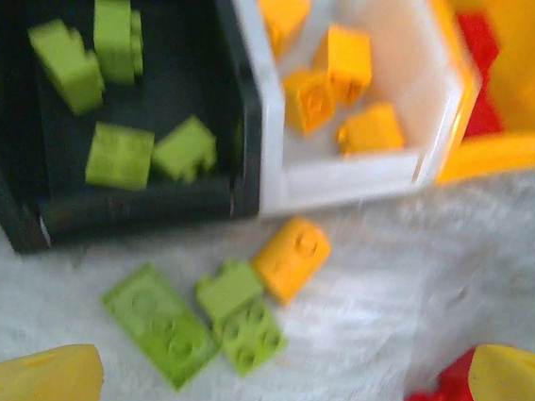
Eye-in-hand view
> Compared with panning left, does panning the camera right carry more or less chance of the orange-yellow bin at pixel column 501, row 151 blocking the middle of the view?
more
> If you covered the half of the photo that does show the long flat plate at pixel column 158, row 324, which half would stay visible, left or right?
right
